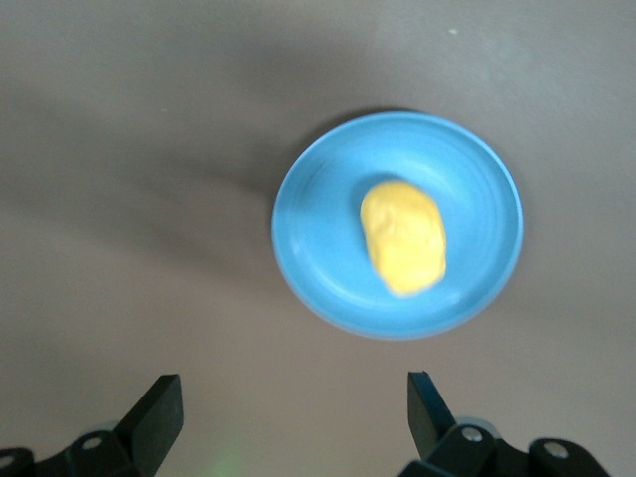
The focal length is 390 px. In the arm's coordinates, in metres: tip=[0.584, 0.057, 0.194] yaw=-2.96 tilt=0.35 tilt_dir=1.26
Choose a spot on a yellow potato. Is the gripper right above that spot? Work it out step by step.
Yellow potato: pixel (402, 224)
Where the gripper would land: (341, 222)
Offset right in the image ~ 0.048 m
Offset up in the image ~ 0.018 m
Image right, in the arm's axes = (cos(yaw), sin(yaw)) = (cos(-2.96), sin(-2.96)) = (-0.984, -0.181)
Image up, in the arm's axes = (-sin(yaw), cos(yaw)) = (0.181, -0.984)
Move = offset right * image right + offset up * image up = 0.048 * (-0.984, -0.181) + 0.018 * (0.181, -0.984) = (-0.044, -0.026) m
Target = tip + move = (0.584, 0.057) + (-0.044, -0.026) = (0.540, 0.031) m
Distance to move = sqrt((-0.044)**2 + (-0.026)**2) = 0.051 m
Lined up (within 0.02 m)? 0.051 >= 0.02, so no
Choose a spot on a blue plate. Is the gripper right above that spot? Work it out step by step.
Blue plate: pixel (422, 149)
Where the gripper would land: (341, 222)
Offset right in the image ~ 0.061 m
Offset up in the image ~ 0.063 m
Image right, in the arm's axes = (cos(yaw), sin(yaw)) = (cos(-2.96), sin(-2.96)) = (-0.984, -0.181)
Image up, in the arm's axes = (-sin(yaw), cos(yaw)) = (0.181, -0.984)
Move = offset right * image right + offset up * image up = 0.061 * (-0.984, -0.181) + 0.063 * (0.181, -0.984) = (-0.049, -0.073) m
Target = tip + move = (0.584, 0.057) + (-0.049, -0.073) = (0.535, -0.016) m
Distance to move = sqrt((-0.049)**2 + (-0.073)**2) = 0.088 m
Lined up (within 0.02 m)? 0.088 >= 0.02, so no
